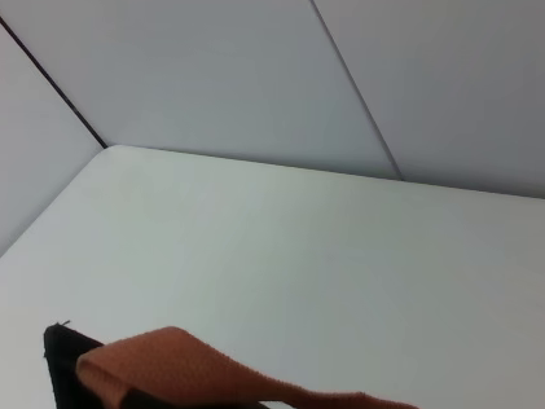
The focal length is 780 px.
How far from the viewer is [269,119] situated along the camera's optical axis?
2.027 feet

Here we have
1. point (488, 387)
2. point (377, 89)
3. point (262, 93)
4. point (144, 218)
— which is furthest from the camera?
point (144, 218)

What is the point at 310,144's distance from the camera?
0.61 m

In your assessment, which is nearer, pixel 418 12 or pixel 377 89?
pixel 418 12

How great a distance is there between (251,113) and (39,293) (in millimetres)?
266

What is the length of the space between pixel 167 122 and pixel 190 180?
0.06 meters

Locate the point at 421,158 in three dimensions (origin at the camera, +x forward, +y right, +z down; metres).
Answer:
(0.535, 0.101, -0.031)

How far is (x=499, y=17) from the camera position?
39.3 cm

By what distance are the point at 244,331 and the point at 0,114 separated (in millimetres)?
417

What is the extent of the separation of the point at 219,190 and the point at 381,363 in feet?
0.90

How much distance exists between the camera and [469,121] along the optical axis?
472 mm

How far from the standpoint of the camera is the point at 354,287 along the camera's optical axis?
52.1 centimetres

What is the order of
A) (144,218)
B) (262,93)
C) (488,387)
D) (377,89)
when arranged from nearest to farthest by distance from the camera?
(488,387), (377,89), (262,93), (144,218)

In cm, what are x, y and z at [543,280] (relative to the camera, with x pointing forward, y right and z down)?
(45.1, 15.5, 4.4)

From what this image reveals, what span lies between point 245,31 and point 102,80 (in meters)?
0.26

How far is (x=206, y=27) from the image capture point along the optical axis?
565mm

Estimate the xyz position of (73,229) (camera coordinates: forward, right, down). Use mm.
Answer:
(773, -197, 25)

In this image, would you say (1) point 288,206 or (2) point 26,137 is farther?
(2) point 26,137

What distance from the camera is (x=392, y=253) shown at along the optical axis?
0.53 metres

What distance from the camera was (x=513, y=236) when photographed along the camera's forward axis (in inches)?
19.09

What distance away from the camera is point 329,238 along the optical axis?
0.57m

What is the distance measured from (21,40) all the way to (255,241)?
1.200ft

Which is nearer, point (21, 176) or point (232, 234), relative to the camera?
point (232, 234)
